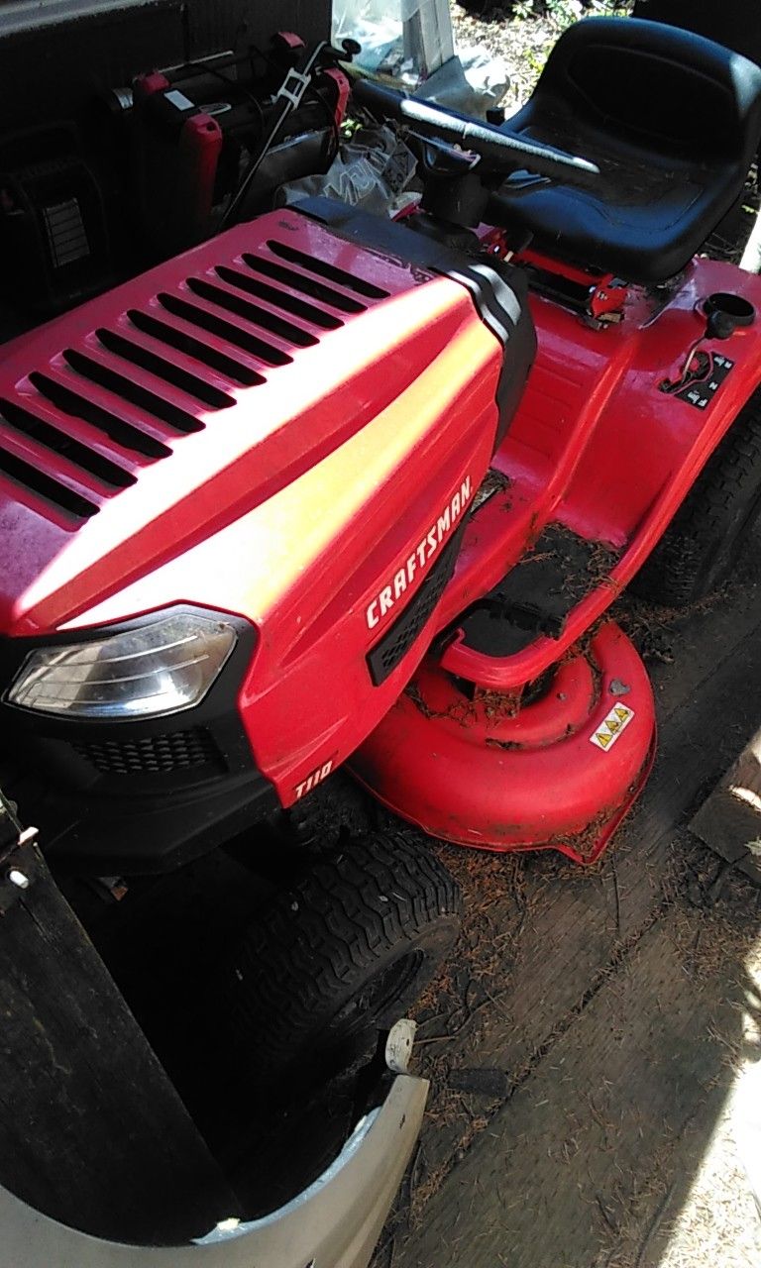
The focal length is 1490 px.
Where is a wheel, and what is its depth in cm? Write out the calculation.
Location: (340, 956)
Opposite edges: (246, 1063), (431, 855)
Apparent size = √((431 − 246)² + (1063 − 855)²) = 278 px
Real size ≈ 35.8 cm
Depth = focal length × real size / apparent size = 1490 × 35.8 / 278 = 191.9 cm
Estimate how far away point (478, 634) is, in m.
2.26
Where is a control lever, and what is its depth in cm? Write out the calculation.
Location: (285, 108)
Opposite edges: (220, 227), (344, 40)
Apparent size = √((344 − 220)² + (227 − 40)²) = 224 px
Real size ≈ 34.0 cm
Depth = focal length × real size / apparent size = 1490 × 34.0 / 224 = 226.2 cm
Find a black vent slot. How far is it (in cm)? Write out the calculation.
Location: (412, 615)
Opposite edges: (373, 683), (463, 525)
Apparent size = √((463 − 373)² + (683 − 525)²) = 182 px
Real size ≈ 21.7 cm
Depth = focal length × real size / apparent size = 1490 × 21.7 / 182 = 177.7 cm
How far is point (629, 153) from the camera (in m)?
2.61
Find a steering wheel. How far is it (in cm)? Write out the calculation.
Location: (476, 136)
Opposite edges: (354, 90), (595, 179)
Apparent size = √((595 − 354)² + (179 − 90)²) = 257 px
Real size ≈ 31.8 cm
Depth = focal length × real size / apparent size = 1490 × 31.8 / 257 = 184.4 cm
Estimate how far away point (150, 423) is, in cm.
158.0
